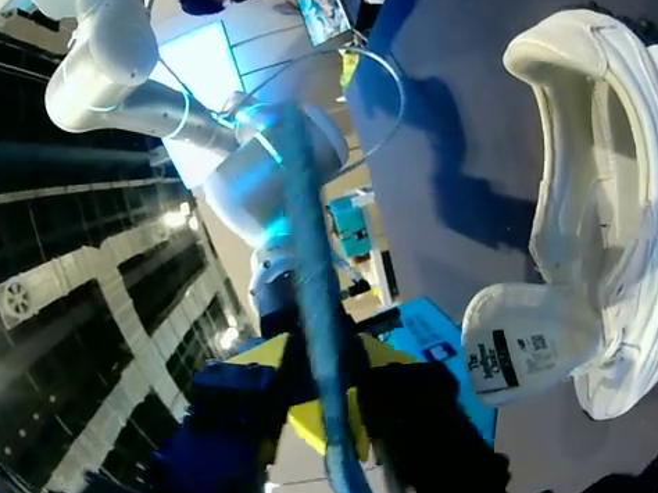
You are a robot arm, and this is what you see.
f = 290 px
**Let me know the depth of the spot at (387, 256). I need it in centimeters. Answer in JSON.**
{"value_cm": 190}

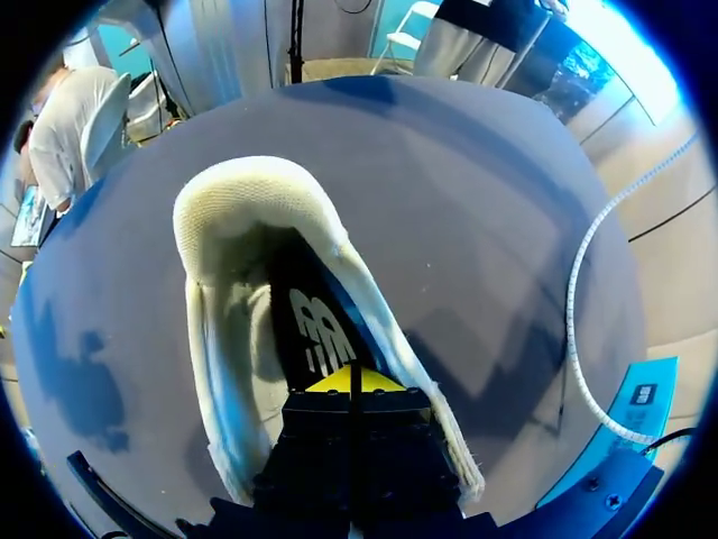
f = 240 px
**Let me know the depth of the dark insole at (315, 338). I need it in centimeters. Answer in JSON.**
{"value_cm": 12}

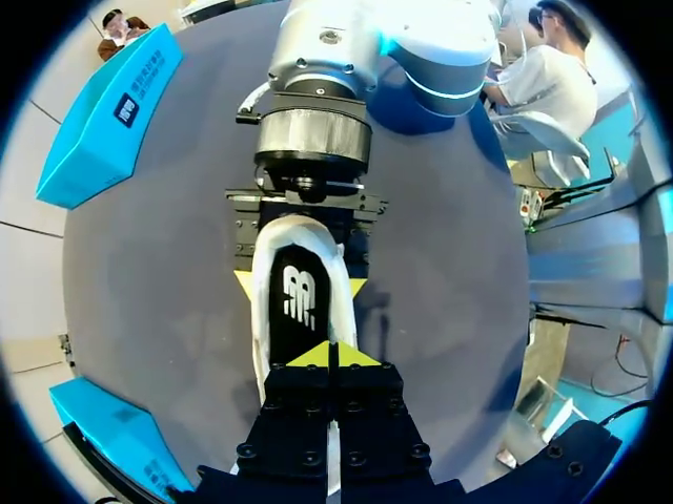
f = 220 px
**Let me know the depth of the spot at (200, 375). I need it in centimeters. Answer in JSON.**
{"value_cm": 22}

